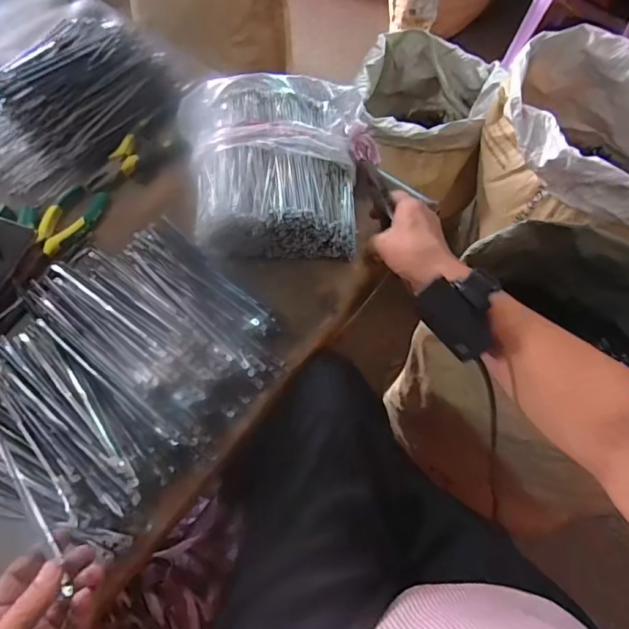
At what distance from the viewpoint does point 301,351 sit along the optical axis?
1.554ft

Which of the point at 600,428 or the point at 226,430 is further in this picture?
the point at 226,430

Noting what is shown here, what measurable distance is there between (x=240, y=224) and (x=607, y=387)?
1.112 ft

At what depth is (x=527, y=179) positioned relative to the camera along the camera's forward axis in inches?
27.20

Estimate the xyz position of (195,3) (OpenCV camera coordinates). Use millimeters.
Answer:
(-266, -696, 999)

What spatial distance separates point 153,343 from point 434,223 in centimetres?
29.1

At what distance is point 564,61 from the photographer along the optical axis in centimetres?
78.8

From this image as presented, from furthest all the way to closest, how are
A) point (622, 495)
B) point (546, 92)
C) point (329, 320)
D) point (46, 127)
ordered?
point (546, 92), point (46, 127), point (329, 320), point (622, 495)

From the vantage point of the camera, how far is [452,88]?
1.008 metres

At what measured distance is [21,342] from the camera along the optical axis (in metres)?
0.477

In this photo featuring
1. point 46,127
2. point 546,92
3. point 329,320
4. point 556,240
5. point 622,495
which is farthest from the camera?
point 546,92

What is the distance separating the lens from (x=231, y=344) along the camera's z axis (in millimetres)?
453

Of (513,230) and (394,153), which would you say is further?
(394,153)

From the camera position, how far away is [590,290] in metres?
0.748

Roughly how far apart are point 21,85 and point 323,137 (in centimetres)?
36.5

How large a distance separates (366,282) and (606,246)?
1.222 feet

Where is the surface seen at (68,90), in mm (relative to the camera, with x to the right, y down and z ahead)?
(-303, -277, 565)

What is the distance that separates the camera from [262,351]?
469 millimetres

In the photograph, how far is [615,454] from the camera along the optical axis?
12.63 inches

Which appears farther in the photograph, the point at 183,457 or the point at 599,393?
the point at 183,457

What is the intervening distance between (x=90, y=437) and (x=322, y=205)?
30.3 centimetres

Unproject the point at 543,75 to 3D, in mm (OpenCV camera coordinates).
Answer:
(426, -446, 817)

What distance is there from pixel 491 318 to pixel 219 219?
26.7 cm
